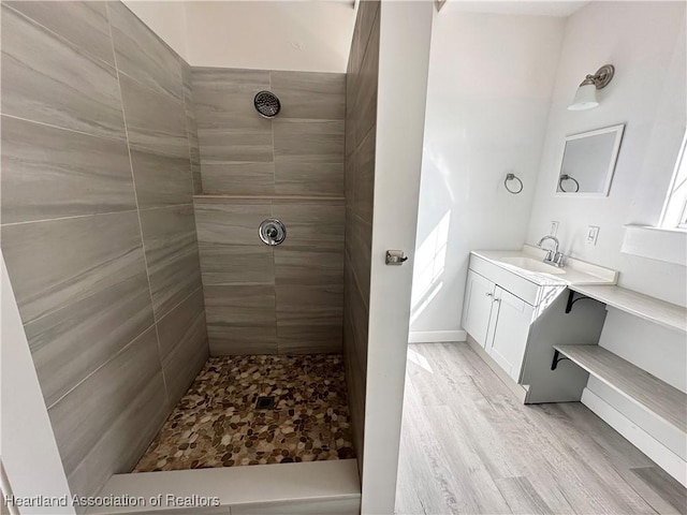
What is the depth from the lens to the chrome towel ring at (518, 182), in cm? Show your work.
Opposite edges: (513, 173), (513, 194)
Actual size across the view ≈ 18.7 cm
Apparent size = 194 - 173 = 21 px
Focal length ≈ 270 px
Depth = focal length * actual size / apparent size = 270 * 18.7 / 21 = 240.4 cm
